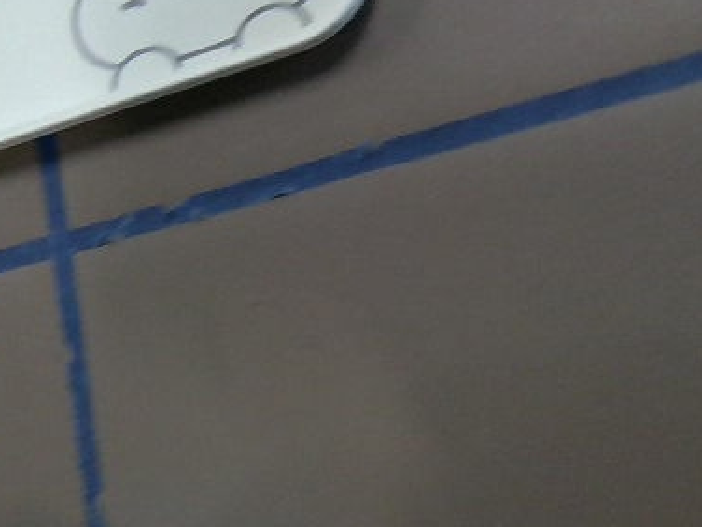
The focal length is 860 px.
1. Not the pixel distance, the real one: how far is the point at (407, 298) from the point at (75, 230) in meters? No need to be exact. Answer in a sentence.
It comes to 0.14 m.
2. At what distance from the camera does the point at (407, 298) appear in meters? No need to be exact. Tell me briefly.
Depth: 0.31 m.
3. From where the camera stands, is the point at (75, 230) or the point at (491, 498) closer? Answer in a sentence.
The point at (491, 498) is closest.
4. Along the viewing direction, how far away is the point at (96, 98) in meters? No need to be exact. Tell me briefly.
Roughly 0.35 m.
